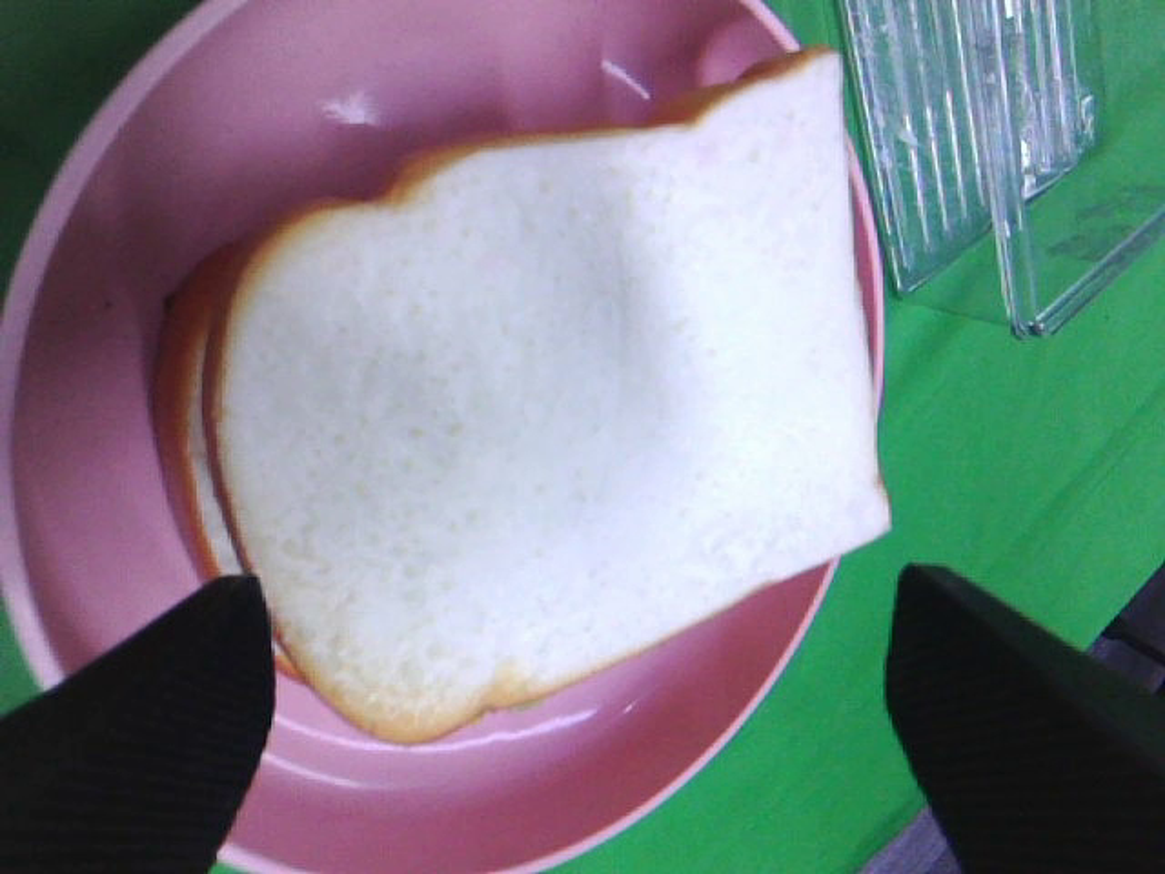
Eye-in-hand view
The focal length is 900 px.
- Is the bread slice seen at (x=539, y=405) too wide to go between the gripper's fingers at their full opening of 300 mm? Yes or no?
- no
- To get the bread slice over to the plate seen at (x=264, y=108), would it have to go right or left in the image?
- left
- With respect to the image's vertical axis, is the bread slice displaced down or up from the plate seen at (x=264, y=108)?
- down
